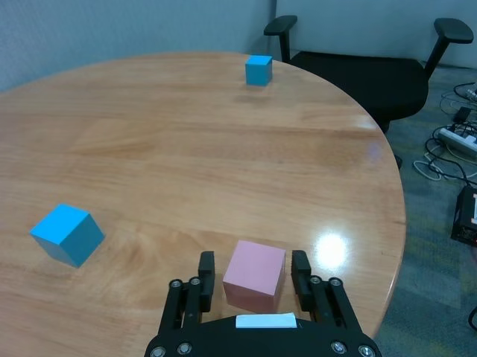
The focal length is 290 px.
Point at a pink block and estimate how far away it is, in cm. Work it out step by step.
Pixel: (254, 278)
Edges: (246, 309), (261, 244)
Apparent span = √((261 - 246)² + (309 - 244)²) = 67 px
Actual span ≈ 4.0 cm
Depth = focal length × actual span / apparent span = 290 × 4.0 / 67 = 17.3 cm
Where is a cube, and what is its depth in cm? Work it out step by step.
Pixel: (68, 233)
Edges: (49, 213), (89, 256)
Apparent span = √((89 - 49)² + (256 - 213)²) = 59 px
Actual span ≈ 4.2 cm
Depth = focal length × actual span / apparent span = 290 × 4.2 / 59 = 20.6 cm
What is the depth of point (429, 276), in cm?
95.7
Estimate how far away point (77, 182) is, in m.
0.286
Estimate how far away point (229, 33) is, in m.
1.036
